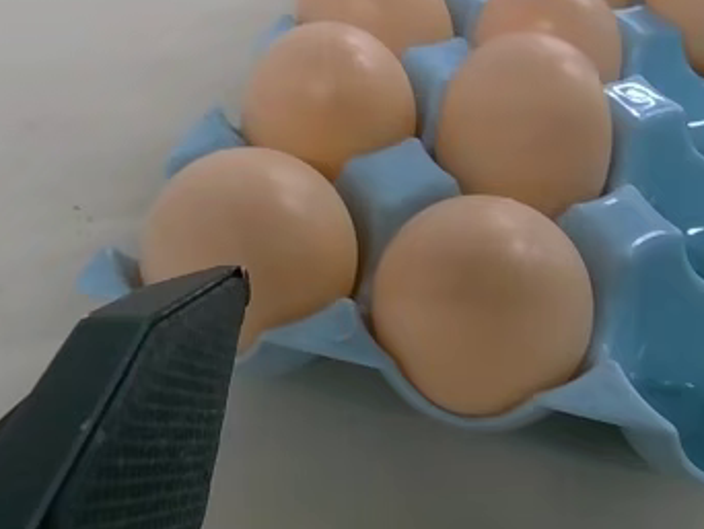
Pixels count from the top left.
What's the camera's distance to the spot at pixel column 11, row 355?
6.0 inches
Determine whether the spot at pixel column 264, row 130 is positioned farther from the camera than the spot at pixel column 56, row 373. Yes or no?
yes
In this picture, how far from the camera is the spot at pixel column 441, row 58?
6.7 inches
Distance of the spot at pixel column 639, row 272 from camera < 7 inches? Yes or no?
yes
Depth reading at the spot at pixel column 17, row 336?
6.2 inches
Is the camera more than 2.1 inches away from the spot at pixel column 507, row 482? Yes or no?
yes
What's the straight distance from the spot at pixel column 639, row 272 over to the spot at pixel column 11, row 355?
4.4 inches
